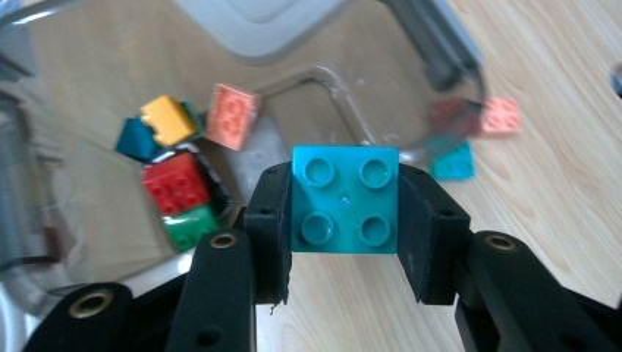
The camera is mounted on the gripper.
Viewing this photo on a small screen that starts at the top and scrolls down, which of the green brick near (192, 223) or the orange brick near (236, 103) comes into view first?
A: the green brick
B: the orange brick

B

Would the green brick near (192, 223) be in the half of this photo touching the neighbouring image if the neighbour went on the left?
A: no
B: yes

B

